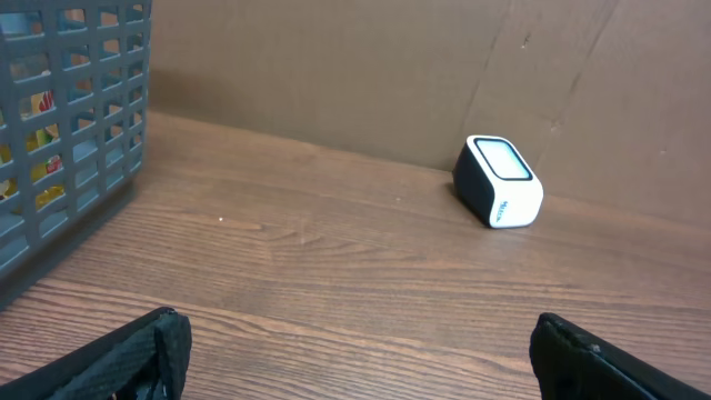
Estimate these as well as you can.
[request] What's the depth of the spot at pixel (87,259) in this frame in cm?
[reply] 30.6 centimeters
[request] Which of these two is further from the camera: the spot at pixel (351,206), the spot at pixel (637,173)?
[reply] The spot at pixel (637,173)
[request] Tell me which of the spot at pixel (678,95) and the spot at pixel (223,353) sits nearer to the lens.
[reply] The spot at pixel (223,353)
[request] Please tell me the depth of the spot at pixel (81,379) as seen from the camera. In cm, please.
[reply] 6.2 centimeters
